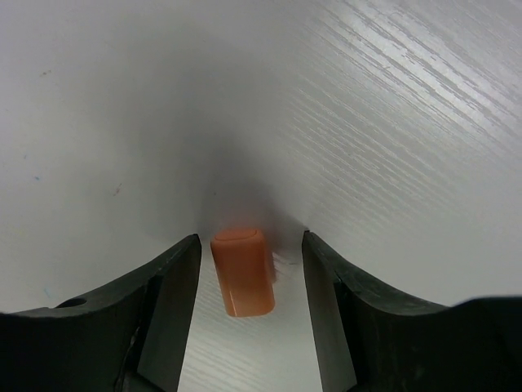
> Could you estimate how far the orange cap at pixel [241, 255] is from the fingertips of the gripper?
The Euclidean distance from the gripper fingertips to the orange cap at pixel [241, 255] is 0.6 in.
